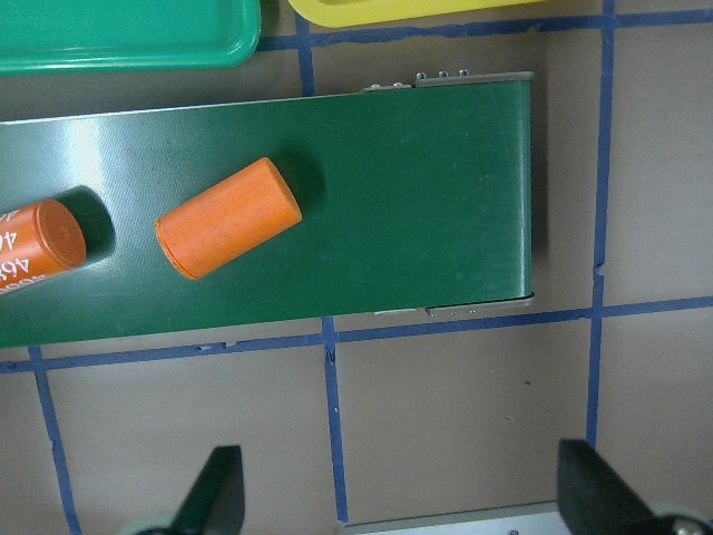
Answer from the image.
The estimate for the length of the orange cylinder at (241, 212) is 3.5 inches.
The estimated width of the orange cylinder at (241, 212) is 1.8 inches.
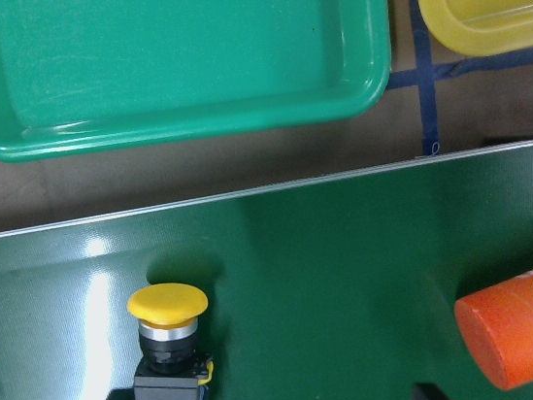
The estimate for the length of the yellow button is 1.5 inches.
